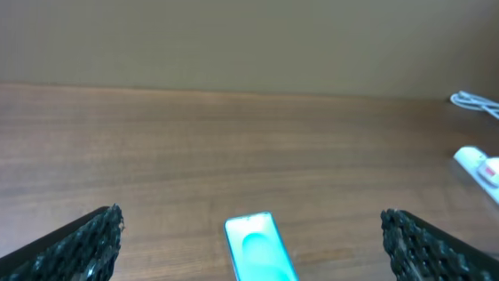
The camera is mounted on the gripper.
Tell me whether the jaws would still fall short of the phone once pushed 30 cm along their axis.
No.
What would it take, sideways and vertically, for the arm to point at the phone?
Right by 0.3 cm, down by 23.5 cm.
